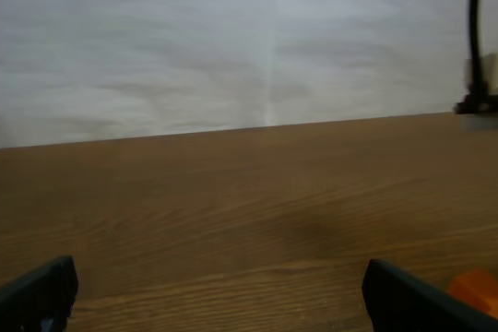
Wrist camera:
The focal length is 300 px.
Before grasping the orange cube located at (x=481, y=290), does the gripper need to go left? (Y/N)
N

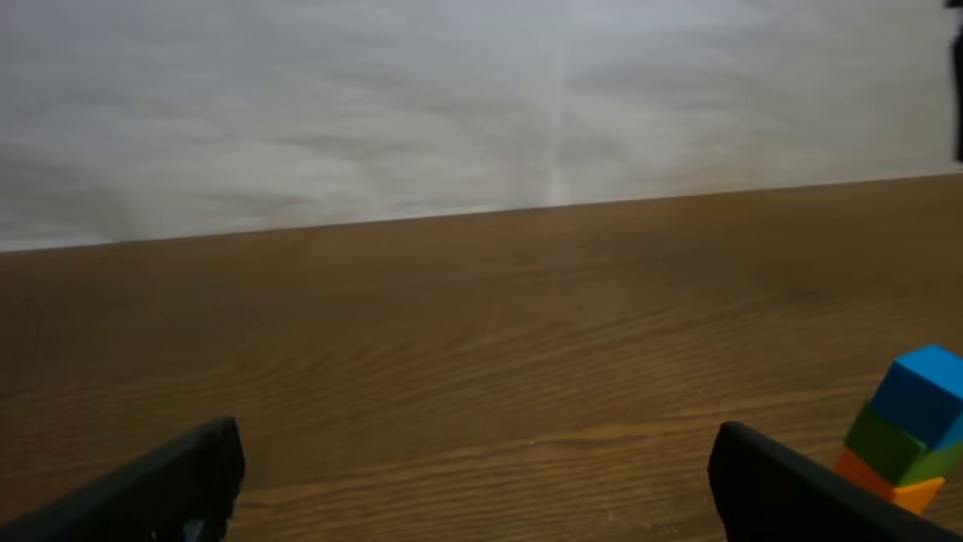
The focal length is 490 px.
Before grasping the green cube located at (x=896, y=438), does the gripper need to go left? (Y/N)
N

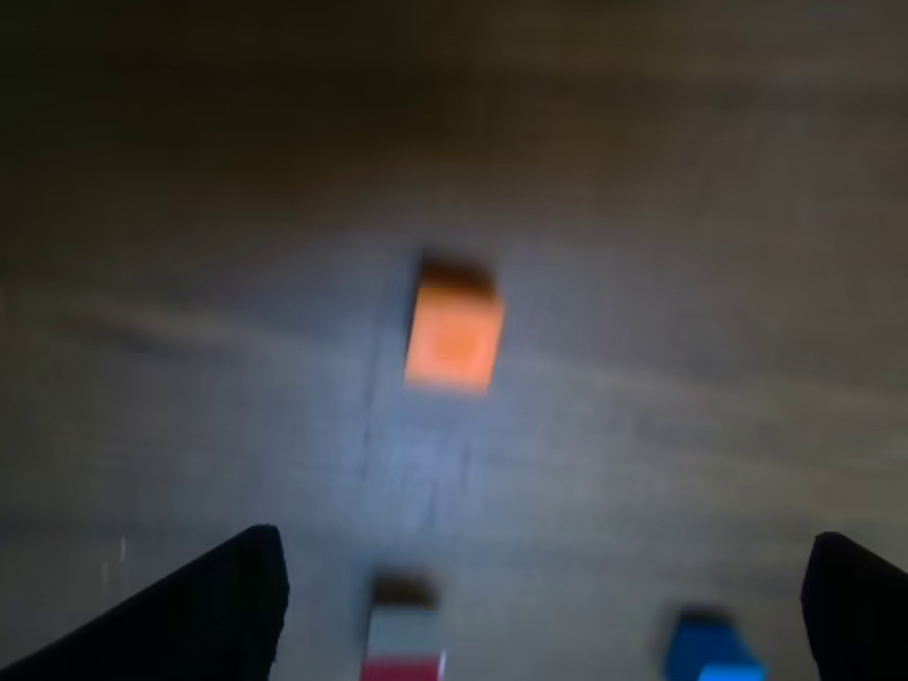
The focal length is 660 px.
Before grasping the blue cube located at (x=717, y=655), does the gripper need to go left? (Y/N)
N

